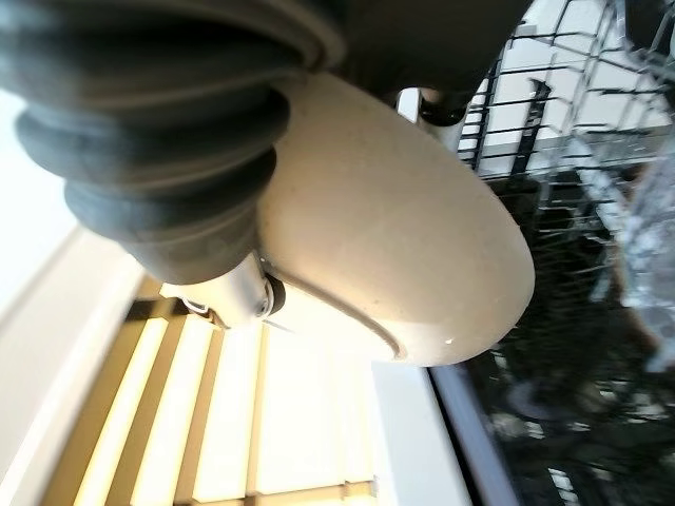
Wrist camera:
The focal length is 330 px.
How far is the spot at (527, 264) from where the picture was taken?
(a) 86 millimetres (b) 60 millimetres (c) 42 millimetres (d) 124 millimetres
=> (d)
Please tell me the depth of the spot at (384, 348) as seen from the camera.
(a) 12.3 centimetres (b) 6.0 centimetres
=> (a)
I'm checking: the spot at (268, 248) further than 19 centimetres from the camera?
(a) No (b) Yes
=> (a)
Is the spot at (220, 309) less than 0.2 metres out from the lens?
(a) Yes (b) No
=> (a)
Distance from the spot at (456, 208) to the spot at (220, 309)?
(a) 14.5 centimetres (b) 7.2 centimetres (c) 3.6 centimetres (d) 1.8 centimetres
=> (b)
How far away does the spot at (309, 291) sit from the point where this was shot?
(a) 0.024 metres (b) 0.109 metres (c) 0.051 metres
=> (b)
